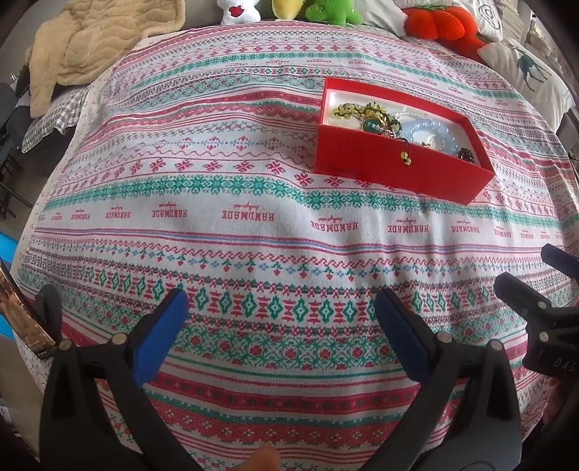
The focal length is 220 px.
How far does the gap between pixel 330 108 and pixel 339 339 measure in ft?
0.639

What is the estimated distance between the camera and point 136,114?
0.256 metres

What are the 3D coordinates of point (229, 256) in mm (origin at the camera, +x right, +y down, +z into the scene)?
(-38, 21, 163)

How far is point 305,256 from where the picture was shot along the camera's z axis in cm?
15.9

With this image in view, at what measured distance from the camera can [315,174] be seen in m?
0.204

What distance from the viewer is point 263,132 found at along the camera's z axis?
20.9 centimetres

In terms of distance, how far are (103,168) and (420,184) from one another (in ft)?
1.157

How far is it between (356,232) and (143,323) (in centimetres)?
15.6

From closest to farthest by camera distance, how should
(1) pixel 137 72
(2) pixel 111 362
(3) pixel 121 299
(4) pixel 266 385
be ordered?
1. (2) pixel 111 362
2. (4) pixel 266 385
3. (3) pixel 121 299
4. (1) pixel 137 72

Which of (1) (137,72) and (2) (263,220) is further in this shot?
(1) (137,72)

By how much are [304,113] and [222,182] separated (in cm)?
14.1

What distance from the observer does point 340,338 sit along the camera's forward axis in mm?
133

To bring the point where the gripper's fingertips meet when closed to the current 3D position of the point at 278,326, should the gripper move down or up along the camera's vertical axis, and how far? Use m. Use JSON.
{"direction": "down", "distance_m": 0.030}

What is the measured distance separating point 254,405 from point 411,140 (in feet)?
0.793

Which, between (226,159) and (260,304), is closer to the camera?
(260,304)

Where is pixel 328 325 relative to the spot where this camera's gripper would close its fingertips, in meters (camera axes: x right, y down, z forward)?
(0.033, 0.031, 0.009)

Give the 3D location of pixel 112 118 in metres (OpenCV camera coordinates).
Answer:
(-0.273, -0.178, 0.252)

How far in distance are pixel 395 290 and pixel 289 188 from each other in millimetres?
117

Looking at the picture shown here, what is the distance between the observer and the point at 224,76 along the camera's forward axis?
25.4cm

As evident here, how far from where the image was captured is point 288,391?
0.367 ft

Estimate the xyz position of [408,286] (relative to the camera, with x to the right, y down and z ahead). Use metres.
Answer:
(0.098, 0.044, 0.146)

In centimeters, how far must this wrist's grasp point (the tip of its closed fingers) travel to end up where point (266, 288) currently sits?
2.3

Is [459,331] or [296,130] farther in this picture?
[296,130]

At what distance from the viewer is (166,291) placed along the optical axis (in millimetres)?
148

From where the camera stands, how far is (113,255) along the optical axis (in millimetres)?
162

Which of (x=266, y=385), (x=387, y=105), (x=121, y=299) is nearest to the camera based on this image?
(x=266, y=385)

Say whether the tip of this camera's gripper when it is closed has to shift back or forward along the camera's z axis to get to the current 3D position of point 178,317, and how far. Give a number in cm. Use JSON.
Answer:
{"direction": "back", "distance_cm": 3.8}
